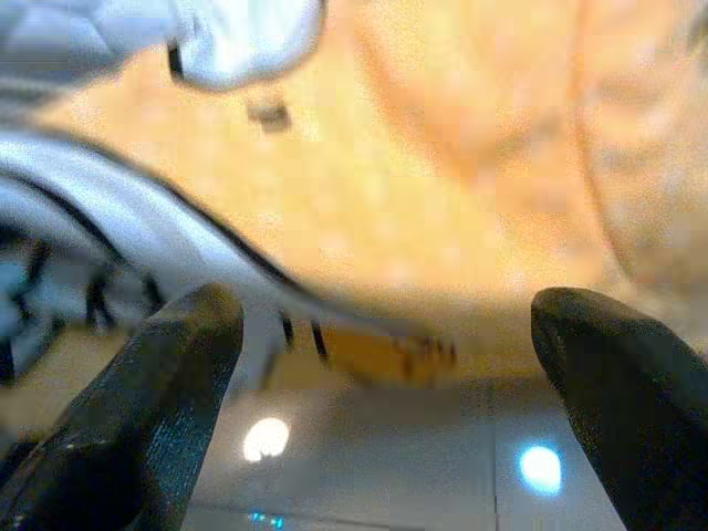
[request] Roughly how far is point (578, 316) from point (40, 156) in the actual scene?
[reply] about 21 cm
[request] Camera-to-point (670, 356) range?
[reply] about 7 cm
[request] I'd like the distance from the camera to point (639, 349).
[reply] about 7 cm
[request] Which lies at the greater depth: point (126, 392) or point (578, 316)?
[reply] point (578, 316)
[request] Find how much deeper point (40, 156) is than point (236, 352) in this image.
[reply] about 9 cm
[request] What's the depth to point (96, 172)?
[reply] about 20 cm
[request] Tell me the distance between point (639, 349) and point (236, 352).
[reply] about 8 cm
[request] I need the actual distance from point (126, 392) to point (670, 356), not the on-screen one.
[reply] about 8 cm
